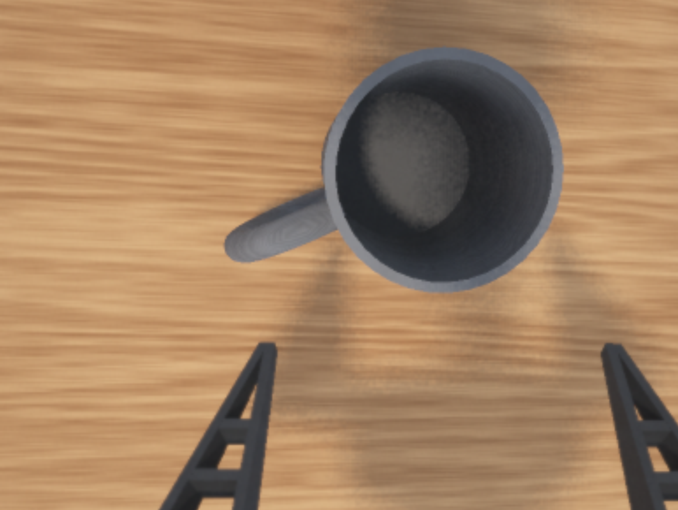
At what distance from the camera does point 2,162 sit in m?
0.247

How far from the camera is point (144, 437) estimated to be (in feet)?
0.880

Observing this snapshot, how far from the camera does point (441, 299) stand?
0.862 ft

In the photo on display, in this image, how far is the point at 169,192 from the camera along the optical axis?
25.1cm

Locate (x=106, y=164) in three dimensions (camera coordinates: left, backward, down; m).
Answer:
(0.091, -0.248, -0.036)

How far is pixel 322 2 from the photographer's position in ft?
0.788

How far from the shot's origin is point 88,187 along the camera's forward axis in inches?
9.83

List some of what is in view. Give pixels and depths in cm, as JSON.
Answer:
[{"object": "mug", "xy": [427, 174], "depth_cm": 24.9}]

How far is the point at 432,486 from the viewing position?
278 millimetres

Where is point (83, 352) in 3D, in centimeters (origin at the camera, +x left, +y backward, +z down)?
(10.4, -26.1, 4.0)

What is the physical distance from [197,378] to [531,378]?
14.7 centimetres

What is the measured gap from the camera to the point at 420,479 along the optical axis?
277mm
